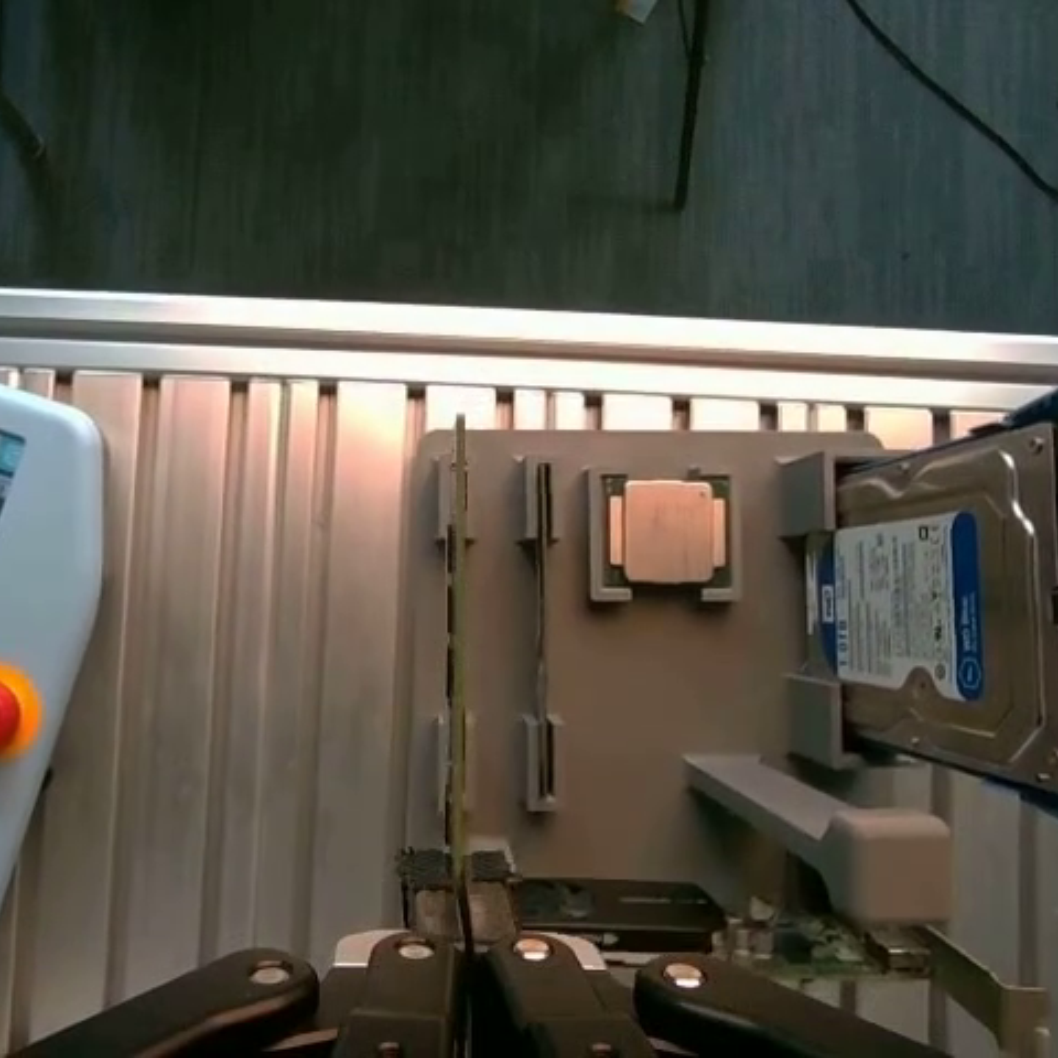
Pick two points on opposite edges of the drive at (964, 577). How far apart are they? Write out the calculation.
True size ≈ 10.2 cm
Opposite edges: (964, 439), (964, 768)
Size in pixels = 768 - 439 = 329 px
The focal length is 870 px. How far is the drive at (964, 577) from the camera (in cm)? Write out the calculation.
Distance = focal length · true size / size in pixels = 870 · 10.2 / 329 = 27.0 cm
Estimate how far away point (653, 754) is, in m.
0.372
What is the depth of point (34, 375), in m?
0.389
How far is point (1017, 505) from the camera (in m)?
0.245
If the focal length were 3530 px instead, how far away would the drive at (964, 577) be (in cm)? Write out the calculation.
Distance = focal length · true size / size in pixels = 3530 · 10.2 / 329 = 109.4 cm
